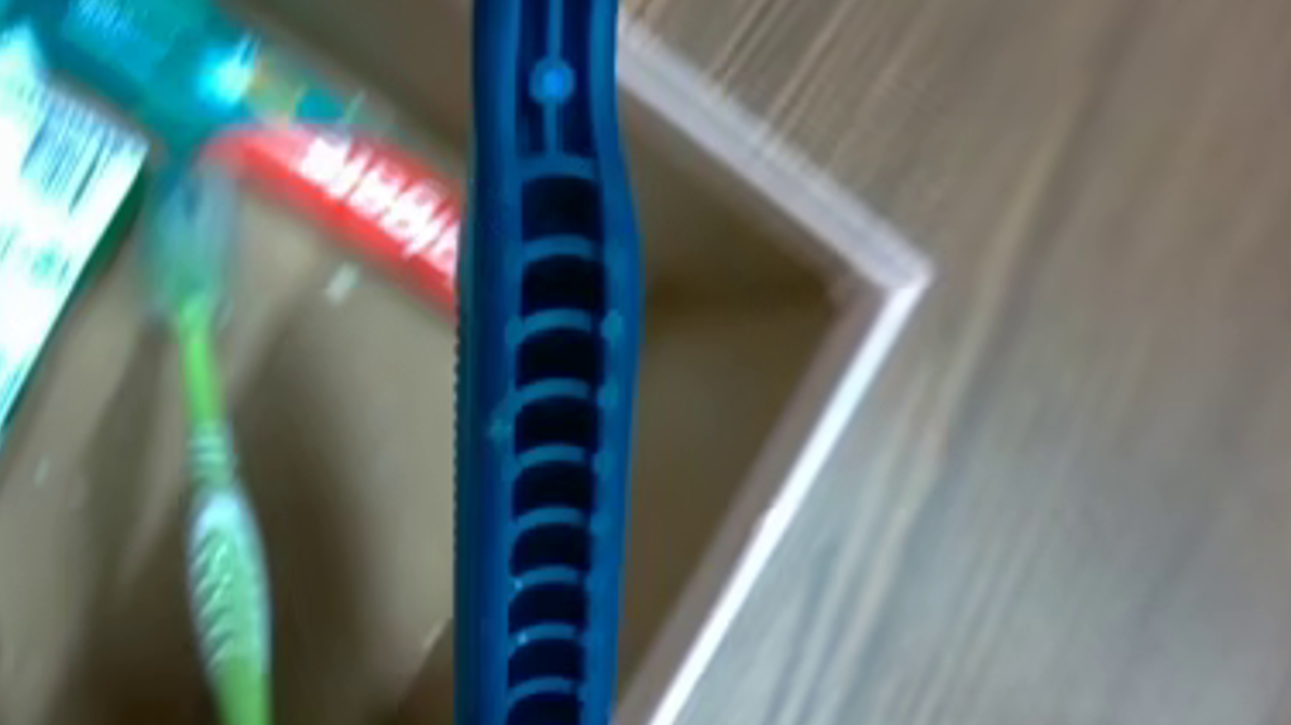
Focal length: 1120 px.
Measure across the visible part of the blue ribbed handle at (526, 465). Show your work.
Physical size ≈ 1.2 cm
Endpoints: (457, 464), (625, 468)
Size in pixels = √((625 − 457)² + (468 − 464)²) = 168 px
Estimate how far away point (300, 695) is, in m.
0.26
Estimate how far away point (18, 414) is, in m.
0.23
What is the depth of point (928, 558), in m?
0.31
